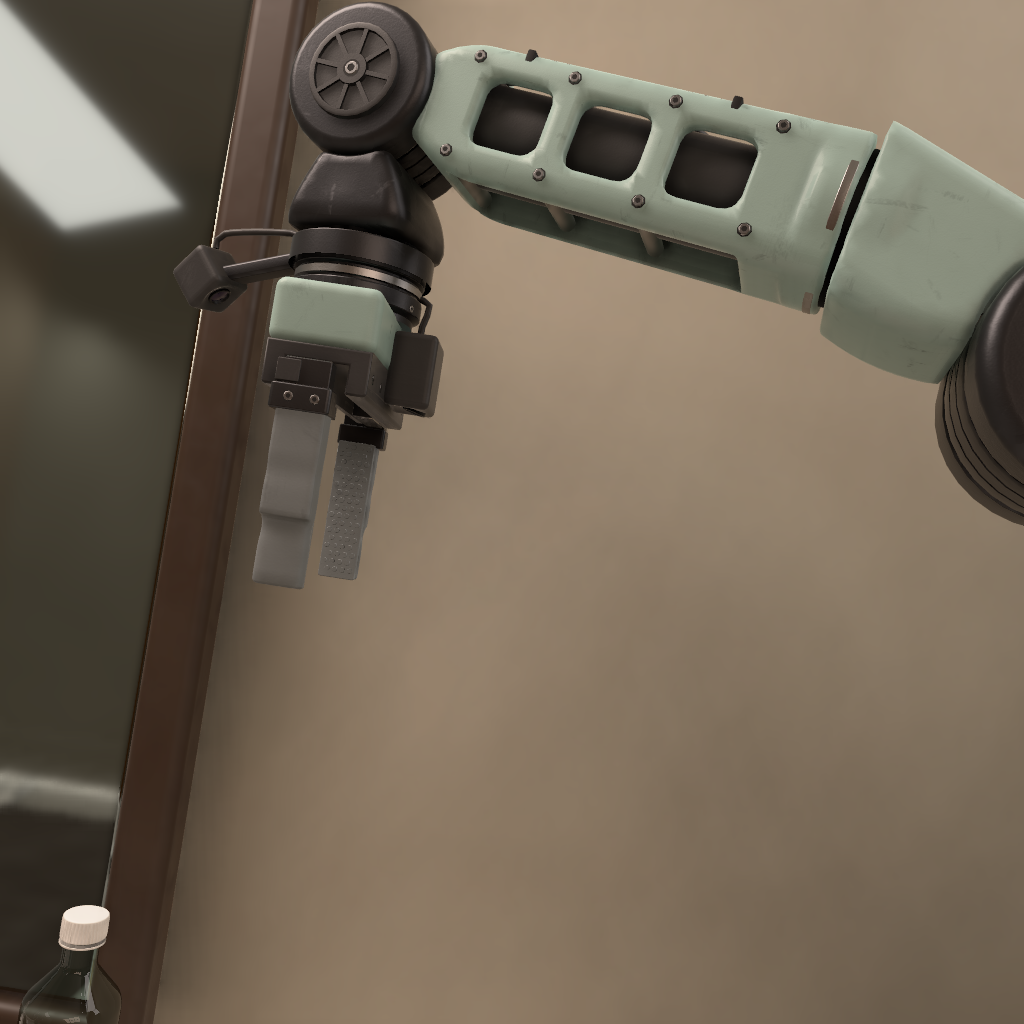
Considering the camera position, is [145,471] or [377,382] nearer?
[377,382]

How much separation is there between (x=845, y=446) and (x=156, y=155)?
55.8 centimetres

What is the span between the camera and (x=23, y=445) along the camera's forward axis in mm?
669

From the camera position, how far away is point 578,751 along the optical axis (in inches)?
28.10

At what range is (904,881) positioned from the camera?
2.312 feet

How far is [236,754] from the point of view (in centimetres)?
71.9

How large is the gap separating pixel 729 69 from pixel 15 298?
0.57 metres

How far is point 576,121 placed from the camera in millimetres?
403

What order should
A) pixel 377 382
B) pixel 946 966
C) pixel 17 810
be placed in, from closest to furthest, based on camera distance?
pixel 377 382, pixel 17 810, pixel 946 966

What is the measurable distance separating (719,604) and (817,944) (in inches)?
10.49

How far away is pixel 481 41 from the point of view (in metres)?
0.74

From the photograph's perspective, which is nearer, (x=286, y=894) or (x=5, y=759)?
(x=5, y=759)

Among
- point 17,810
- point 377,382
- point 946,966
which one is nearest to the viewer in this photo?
point 377,382

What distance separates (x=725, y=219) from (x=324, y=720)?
19.61 inches

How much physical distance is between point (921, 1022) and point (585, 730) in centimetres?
33.3

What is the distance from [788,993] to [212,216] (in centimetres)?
71.8

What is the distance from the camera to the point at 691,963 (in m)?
0.71

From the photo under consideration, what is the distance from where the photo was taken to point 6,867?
2.157 ft

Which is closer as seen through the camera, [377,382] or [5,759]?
[377,382]

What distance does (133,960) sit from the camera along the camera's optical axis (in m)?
0.64

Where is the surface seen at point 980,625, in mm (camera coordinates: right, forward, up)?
(358, 711, -87)

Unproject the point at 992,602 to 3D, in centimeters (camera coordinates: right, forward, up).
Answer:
(36.8, 71.2, -6.9)

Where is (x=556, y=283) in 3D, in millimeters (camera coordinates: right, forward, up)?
(35, 728, 179)
